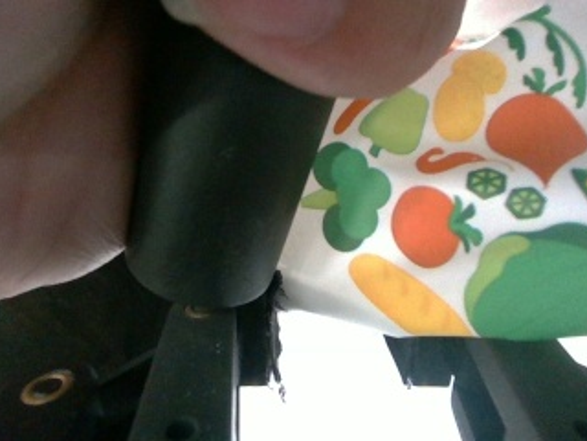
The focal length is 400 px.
- Quick one: depth of the point at [81, 113]?
A: 30 millimetres
B: 21 millimetres
C: 62 millimetres
D: 43 millimetres
- C
- How far is the point at [26, 395] from me, looking through this camera?
A: 16 millimetres
B: 30 millimetres
C: 58 millimetres
D: 8 millimetres
- C
- Give me the depth of the point at [61, 149].
A: 63 millimetres
B: 105 millimetres
- A
